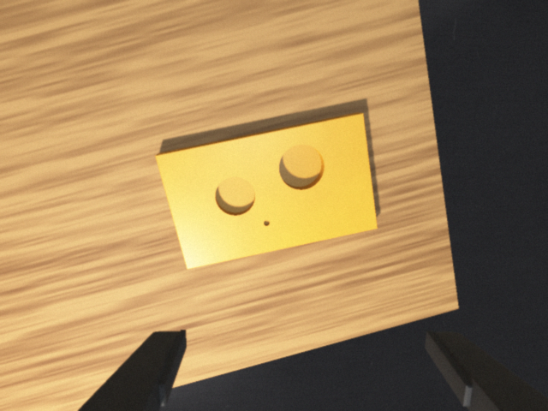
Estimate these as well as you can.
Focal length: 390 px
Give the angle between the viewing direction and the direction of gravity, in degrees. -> 16
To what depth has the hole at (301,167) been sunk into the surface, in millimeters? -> 11
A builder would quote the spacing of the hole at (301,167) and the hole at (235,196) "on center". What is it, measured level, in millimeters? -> 52
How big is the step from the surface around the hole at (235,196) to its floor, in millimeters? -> 8
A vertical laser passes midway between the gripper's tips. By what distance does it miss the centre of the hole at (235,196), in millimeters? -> 22
